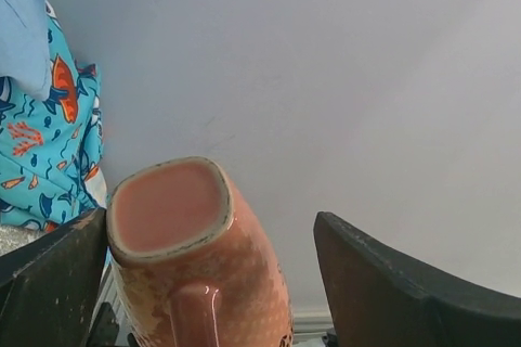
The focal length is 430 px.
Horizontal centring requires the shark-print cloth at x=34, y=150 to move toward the right.
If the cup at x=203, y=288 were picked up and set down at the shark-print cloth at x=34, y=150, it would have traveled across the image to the left.
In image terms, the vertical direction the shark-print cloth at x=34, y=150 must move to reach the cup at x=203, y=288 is down.
